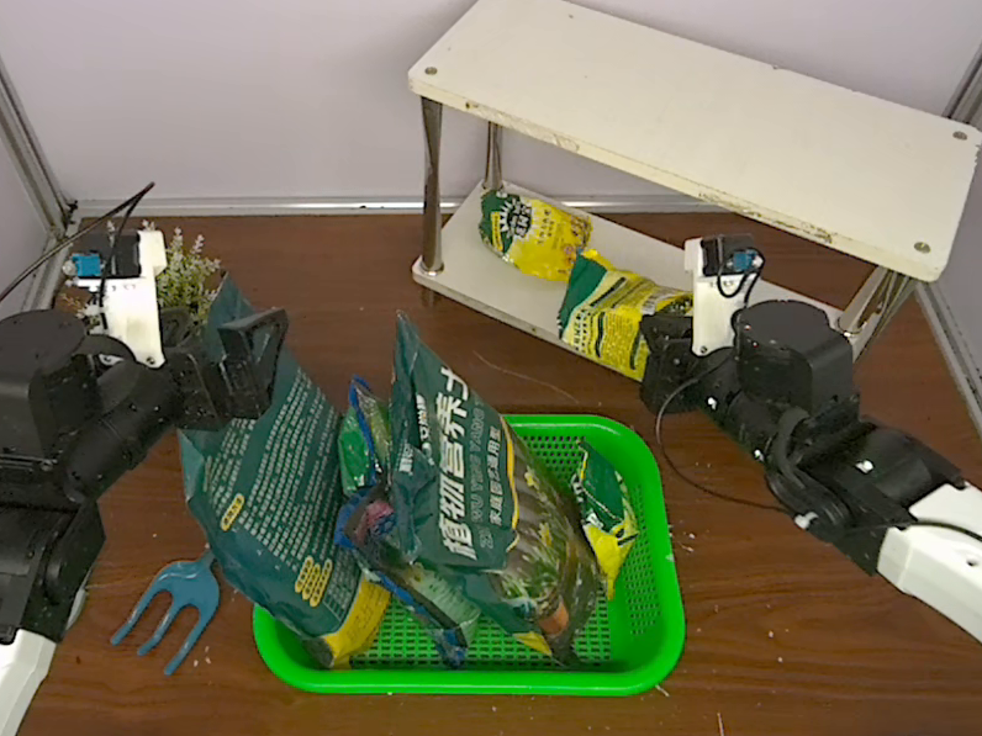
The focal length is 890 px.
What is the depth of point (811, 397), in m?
0.562
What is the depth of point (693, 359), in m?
0.690
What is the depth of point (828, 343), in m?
0.561
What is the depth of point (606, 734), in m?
0.808
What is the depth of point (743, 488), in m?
0.976
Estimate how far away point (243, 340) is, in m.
0.592
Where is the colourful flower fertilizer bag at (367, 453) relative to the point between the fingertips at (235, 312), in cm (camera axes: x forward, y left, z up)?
9.3, -9.5, -12.6
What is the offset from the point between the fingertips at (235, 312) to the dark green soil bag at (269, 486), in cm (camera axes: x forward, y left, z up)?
3.7, -2.0, -14.2
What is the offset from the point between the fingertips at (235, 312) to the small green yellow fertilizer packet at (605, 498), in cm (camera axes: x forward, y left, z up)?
16.0, -31.7, -18.1
